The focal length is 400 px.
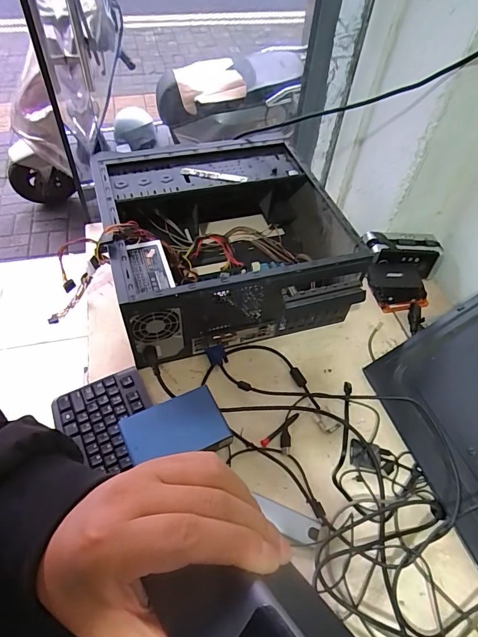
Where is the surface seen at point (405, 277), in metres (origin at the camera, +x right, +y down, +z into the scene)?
(0.322, -0.077, 0.782)

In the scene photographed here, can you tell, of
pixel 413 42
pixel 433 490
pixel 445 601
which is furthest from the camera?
pixel 413 42

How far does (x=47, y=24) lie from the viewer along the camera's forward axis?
1.324 m

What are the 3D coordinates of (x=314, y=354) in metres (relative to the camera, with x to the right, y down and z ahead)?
(0.138, 0.067, 0.729)

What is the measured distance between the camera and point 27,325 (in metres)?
1.632

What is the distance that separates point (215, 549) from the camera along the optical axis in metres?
0.167

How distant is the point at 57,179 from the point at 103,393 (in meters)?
1.602

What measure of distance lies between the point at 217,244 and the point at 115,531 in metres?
0.724

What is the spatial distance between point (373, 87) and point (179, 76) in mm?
1248

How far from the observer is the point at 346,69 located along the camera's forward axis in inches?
31.53

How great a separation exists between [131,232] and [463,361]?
1.803 ft

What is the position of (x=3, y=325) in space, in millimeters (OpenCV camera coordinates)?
(-977, 30, 1625)

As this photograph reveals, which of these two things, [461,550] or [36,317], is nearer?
[461,550]

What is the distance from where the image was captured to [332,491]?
0.585 meters

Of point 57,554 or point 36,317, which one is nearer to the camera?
point 57,554

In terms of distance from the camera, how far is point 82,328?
159.2 cm

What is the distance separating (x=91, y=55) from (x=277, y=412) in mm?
1236

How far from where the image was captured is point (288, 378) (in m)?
0.694

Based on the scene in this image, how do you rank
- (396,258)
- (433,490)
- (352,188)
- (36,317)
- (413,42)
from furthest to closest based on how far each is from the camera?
(36,317) > (352,188) > (396,258) > (413,42) > (433,490)

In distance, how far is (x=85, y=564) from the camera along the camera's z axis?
171 millimetres

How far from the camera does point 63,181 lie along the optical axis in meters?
1.854

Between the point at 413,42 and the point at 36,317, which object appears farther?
the point at 36,317

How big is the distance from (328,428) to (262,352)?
0.176 m
